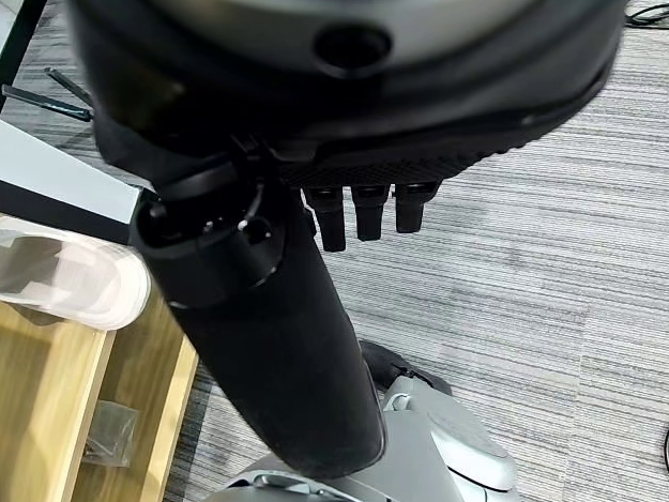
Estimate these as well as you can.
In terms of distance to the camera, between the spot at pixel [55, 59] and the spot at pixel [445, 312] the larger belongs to the spot at pixel [55, 59].
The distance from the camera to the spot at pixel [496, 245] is 21 inches.
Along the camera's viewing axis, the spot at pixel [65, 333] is 14 inches out.
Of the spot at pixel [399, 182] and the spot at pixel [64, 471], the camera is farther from the spot at pixel [64, 471].
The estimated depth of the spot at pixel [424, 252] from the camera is 22 inches.
